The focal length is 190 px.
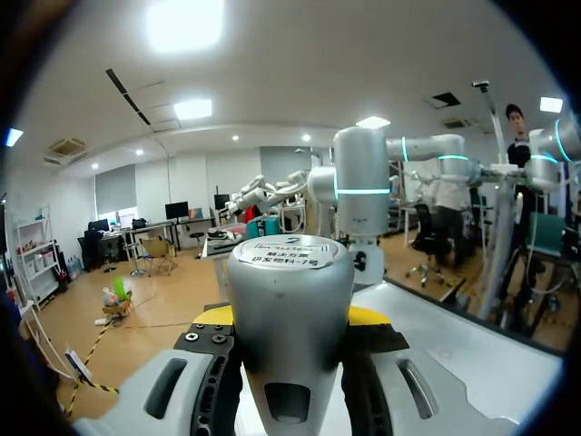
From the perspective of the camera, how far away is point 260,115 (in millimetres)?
3163

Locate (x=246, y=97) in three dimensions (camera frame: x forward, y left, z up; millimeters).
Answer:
(2372, 737, 1919)

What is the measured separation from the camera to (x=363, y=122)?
3620 mm

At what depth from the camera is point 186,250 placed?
4249 mm

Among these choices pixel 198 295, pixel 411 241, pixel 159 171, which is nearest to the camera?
pixel 198 295

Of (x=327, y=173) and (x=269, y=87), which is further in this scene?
(x=269, y=87)

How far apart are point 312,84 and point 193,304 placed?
128.21 inches

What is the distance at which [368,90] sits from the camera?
2.251m

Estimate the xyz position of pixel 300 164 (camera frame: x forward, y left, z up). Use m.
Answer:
(5.363, -0.135, 1.731)

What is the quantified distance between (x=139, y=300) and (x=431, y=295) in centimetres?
356.6

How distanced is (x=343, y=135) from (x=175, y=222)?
15.402 ft

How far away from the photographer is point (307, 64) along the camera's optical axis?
1682 mm

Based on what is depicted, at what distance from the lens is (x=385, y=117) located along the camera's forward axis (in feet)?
10.759

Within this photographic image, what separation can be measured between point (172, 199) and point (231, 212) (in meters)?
3.695

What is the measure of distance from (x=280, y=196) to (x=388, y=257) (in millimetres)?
2220

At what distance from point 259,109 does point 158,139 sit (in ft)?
6.932

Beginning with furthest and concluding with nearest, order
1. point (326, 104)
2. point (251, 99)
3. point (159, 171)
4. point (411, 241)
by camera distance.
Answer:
point (159, 171) → point (411, 241) → point (326, 104) → point (251, 99)

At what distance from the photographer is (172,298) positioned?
6.490 feet

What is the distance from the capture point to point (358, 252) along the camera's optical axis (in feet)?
1.057

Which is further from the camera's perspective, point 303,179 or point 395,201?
point 395,201

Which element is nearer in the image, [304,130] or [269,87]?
[269,87]

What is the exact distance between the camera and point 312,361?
0.067m

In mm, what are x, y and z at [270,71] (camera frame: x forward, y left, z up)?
(1768, 296, 1862)
